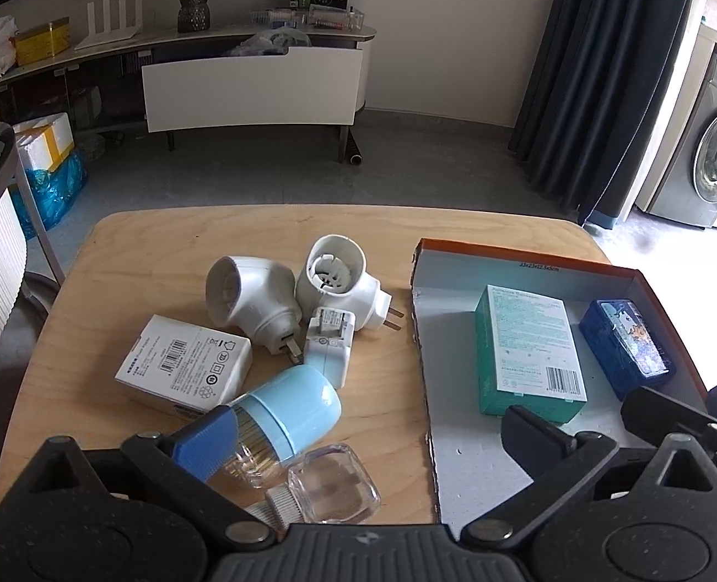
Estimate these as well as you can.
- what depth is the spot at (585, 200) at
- 1162 millimetres
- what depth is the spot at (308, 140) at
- 1352 millimetres
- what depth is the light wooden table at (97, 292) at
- 294 millimetres
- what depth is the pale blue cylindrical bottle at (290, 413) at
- 197 millimetres
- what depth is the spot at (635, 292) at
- 318 millimetres
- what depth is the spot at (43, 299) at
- 712 millimetres
